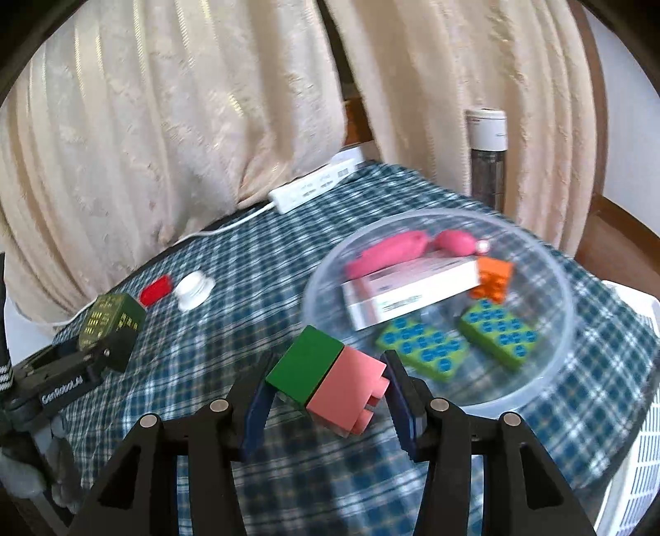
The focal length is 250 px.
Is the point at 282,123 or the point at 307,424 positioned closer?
the point at 307,424

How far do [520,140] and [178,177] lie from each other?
2.941 ft

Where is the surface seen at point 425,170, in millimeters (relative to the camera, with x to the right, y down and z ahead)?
(220, -282, 523)

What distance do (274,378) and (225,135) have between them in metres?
0.472

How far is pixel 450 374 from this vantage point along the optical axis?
14.6cm

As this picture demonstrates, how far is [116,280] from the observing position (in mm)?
509

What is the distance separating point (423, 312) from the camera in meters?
0.206

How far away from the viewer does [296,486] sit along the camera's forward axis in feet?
0.423

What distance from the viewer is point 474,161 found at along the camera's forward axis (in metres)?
0.471

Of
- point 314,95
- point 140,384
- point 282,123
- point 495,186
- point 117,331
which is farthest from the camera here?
point 495,186

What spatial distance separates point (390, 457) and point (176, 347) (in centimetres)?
25.3

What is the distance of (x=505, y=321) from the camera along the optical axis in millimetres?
155

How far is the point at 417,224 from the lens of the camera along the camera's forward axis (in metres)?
0.268

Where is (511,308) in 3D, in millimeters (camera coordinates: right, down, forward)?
(154, 15, 179)

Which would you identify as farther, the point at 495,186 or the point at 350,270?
the point at 495,186

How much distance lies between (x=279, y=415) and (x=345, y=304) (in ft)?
0.386

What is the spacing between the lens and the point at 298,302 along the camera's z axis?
0.259 metres

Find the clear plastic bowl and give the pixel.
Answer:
(549, 366)
